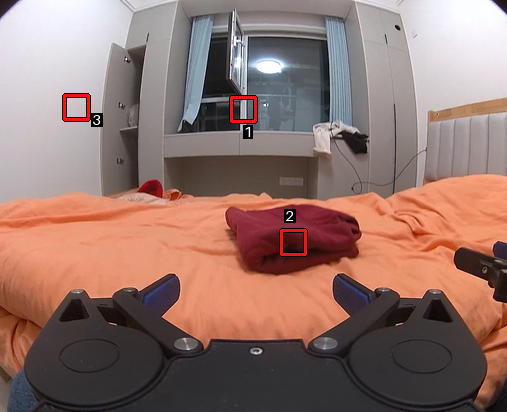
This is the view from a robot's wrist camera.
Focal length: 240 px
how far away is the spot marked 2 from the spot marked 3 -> 6.6ft
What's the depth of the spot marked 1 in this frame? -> 8.1ft
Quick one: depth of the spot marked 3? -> 4.3ft
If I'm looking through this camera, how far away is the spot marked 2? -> 1.1ft
